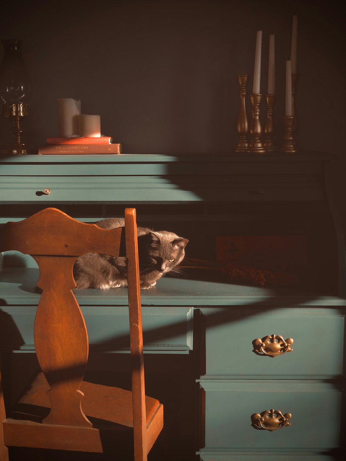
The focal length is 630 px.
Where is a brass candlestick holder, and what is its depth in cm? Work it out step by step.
Pixel: (243, 116)
Endpoints: (242, 151), (243, 75)
Span in pixels = √((243 − 242)² + (151 − 75)²) = 76 px
Physical span ≈ 23.5 cm
Depth = focal length × physical span / span in pixels = 630 × 23.5 / 76 = 194.8 cm
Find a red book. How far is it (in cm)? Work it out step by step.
Pixel: (80, 149)
Endpoints: (38, 149), (120, 148)
Span in pixels = √((120 − 38)² + (149 − 148)²) = 82 px
Physical span ≈ 23.5 cm
Depth = focal length × physical span / span in pixels = 630 × 23.5 / 82 = 180.5 cm
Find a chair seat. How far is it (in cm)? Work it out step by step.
Pixel: (93, 407)
Endpoints: (3, 422), (163, 415)
Span in pixels = √((163 − 3)² + (422 − 415)²) = 160 px
Physical span ≈ 37.9 cm
Depth = focal length × physical span / span in pixels = 630 × 37.9 / 160 = 149.2 cm
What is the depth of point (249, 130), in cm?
195.3
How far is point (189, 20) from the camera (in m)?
1.975
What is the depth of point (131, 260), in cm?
135.7
